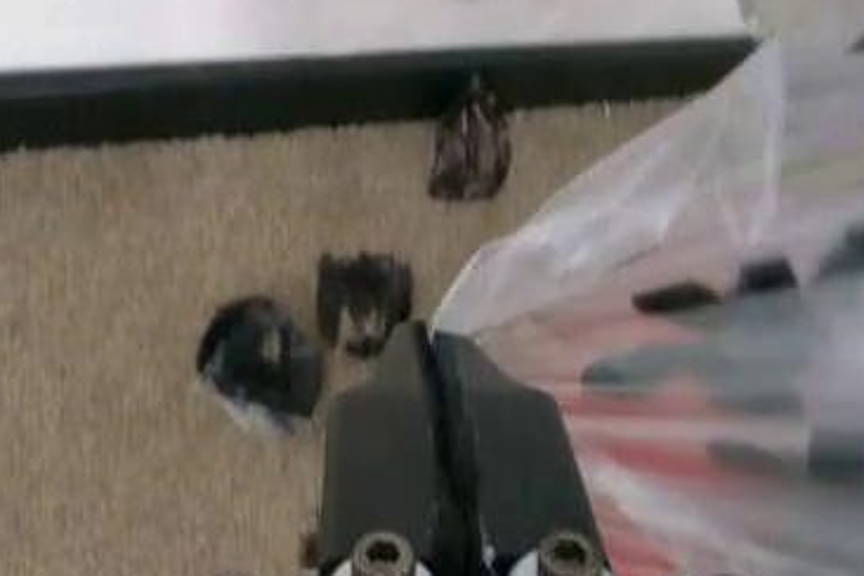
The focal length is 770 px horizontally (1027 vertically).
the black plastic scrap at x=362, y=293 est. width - 0.063 m
